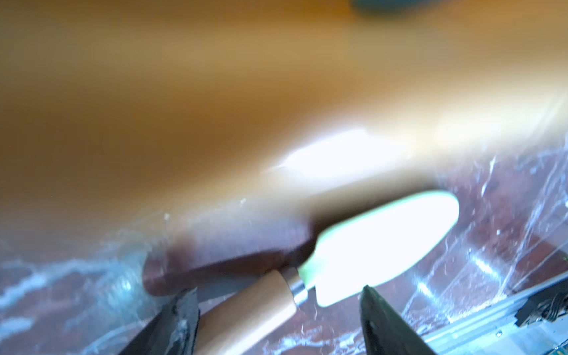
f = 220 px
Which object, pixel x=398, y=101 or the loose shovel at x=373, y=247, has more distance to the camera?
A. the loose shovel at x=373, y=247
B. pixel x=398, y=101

A.

